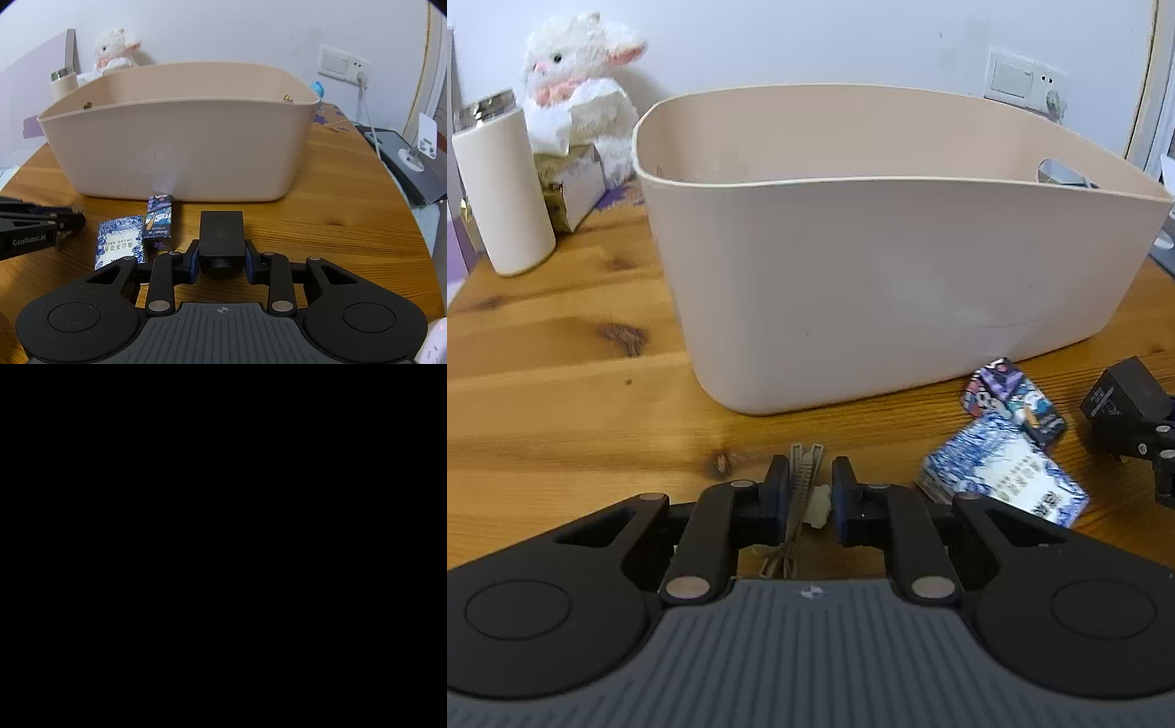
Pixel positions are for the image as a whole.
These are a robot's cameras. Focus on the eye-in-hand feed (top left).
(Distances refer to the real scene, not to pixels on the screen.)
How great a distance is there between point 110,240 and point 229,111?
0.14m

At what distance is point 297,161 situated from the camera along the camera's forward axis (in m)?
0.19

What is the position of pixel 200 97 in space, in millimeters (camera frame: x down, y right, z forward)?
(-67, -15, 130)

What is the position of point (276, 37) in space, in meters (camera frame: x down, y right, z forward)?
(-0.424, 0.144, 0.424)

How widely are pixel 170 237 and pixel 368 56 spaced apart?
0.68 metres

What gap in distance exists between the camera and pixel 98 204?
0.716ft

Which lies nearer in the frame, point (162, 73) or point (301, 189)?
point (301, 189)

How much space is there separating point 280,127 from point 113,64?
0.49m

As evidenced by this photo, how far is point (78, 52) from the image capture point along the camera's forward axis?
0.46 m

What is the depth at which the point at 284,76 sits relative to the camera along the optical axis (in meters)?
0.25

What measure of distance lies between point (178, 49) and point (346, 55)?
18.81 inches

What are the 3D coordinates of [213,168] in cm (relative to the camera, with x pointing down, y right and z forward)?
(-2.4, -0.8, 17.9)

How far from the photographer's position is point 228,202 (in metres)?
0.23

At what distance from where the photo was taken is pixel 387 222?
0.21 m

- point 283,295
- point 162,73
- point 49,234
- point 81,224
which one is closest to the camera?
point 283,295

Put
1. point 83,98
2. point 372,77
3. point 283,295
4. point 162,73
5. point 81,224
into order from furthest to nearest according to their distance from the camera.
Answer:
point 372,77 > point 162,73 > point 83,98 > point 81,224 > point 283,295

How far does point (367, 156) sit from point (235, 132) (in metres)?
0.31

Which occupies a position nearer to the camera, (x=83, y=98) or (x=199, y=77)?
(x=83, y=98)

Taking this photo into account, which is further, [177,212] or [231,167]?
[177,212]

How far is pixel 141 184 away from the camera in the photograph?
0.20 metres

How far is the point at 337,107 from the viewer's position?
1.678ft

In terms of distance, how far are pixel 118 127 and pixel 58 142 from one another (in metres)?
0.08

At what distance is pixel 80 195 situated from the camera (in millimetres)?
229
